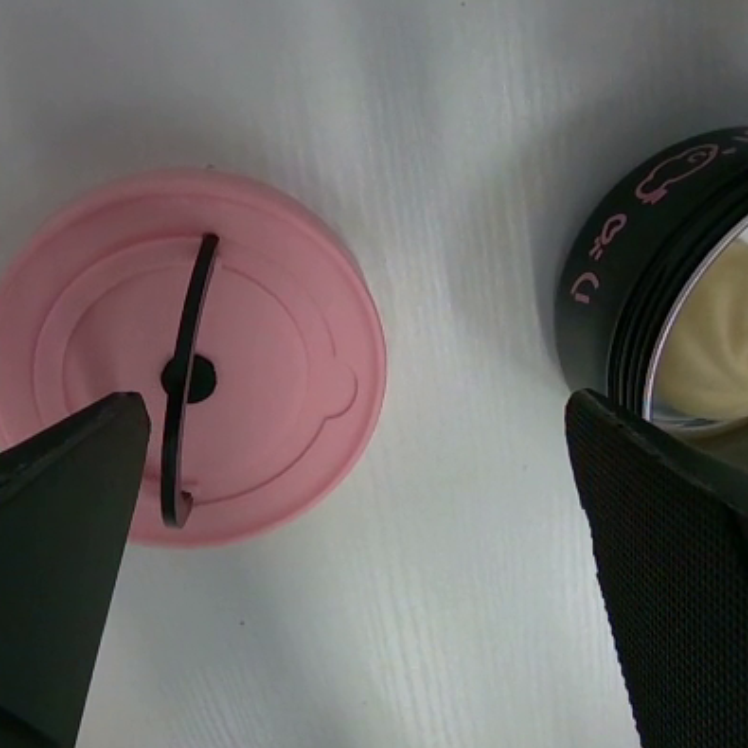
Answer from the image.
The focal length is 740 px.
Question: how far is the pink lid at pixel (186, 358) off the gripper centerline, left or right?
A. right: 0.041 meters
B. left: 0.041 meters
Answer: B.

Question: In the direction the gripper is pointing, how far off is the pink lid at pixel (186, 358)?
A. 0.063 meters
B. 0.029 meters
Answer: B.

